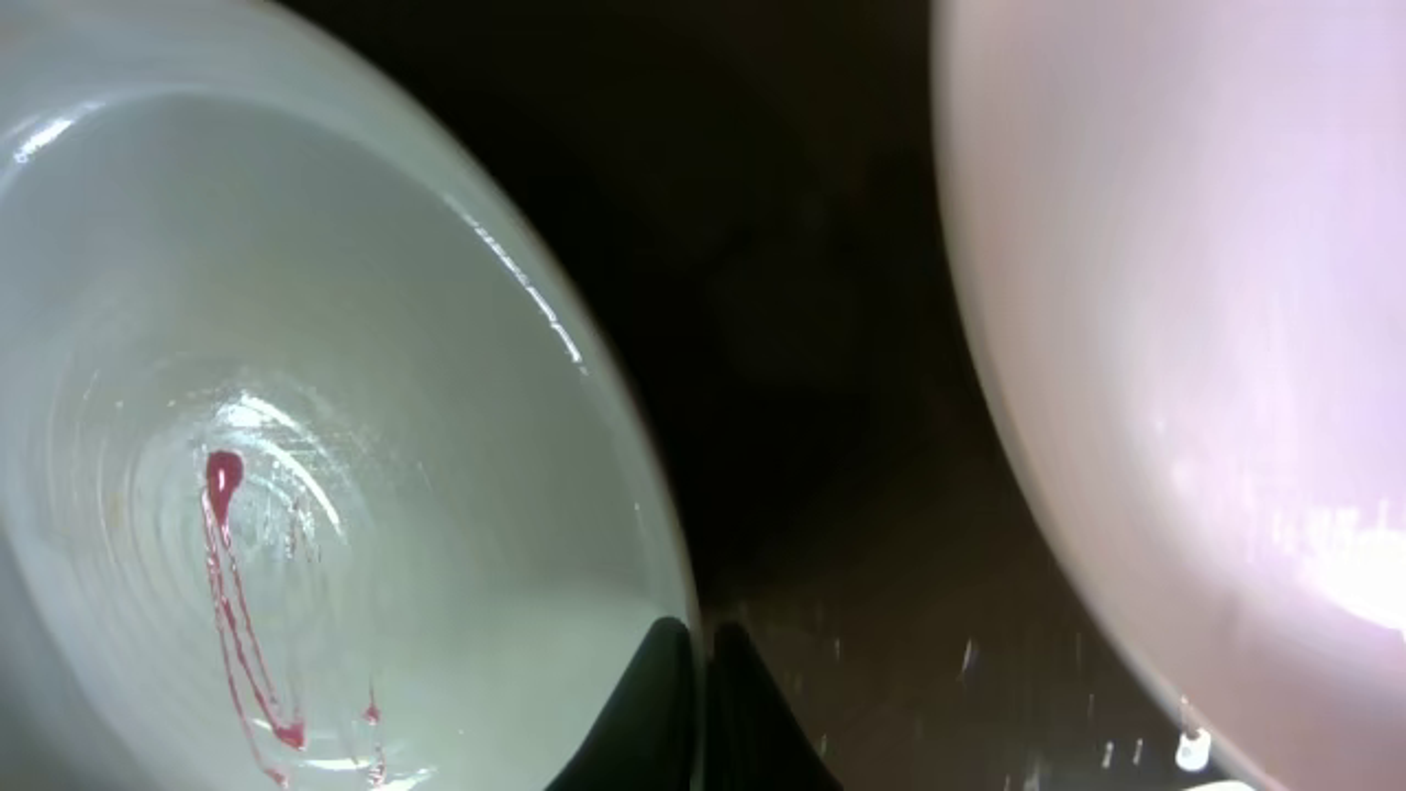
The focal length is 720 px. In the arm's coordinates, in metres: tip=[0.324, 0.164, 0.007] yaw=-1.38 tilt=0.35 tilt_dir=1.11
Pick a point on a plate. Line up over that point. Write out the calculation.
Plate: pixel (332, 442)
Spot straight below the gripper: (722, 603)
Error right in the picture ≈ -0.065 m
Error up in the picture ≈ 0.021 m
Picture right, in the arm's axes = (cos(yaw), sin(yaw)) = (cos(-1.38), sin(-1.38)) = (0.190, -0.982)
Picture up, in the arm's axes = (-sin(yaw), cos(yaw)) = (0.982, 0.190)
Move = error right × picture right + error up × picture up = -0.065 × (0.190, -0.982) + 0.021 × (0.982, 0.190) = (0.008, 0.068) m
New position = tip + move = (0.324, 0.164) + (0.008, 0.068) = (0.332, 0.232) m
Distance to move = √(0.008² + 0.068²) = 0.068 m
Lined up before the move (within 0.02 m)? 0.068 ≥ 0.02, so no
